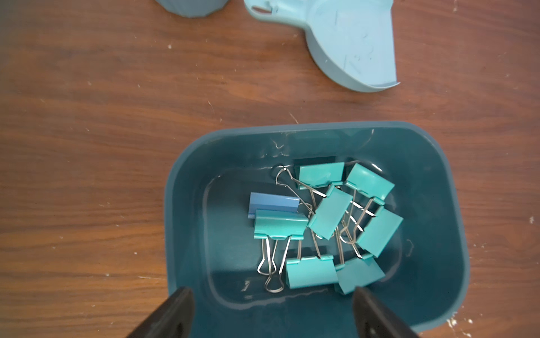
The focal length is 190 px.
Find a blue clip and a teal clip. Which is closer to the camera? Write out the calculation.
Blue clip: pixel (261, 201), depth ≈ 19.4 cm
Teal clip: pixel (364, 181), depth ≈ 21.4 cm
Compare the depths: 19.4 < 21.4
Closer: blue clip
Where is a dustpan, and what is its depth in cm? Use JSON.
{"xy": [347, 27], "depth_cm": 24.6}
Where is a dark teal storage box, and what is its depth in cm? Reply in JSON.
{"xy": [224, 167], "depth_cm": 19.8}
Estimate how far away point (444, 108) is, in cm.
26.7
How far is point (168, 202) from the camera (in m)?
0.133
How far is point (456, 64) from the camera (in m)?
0.281
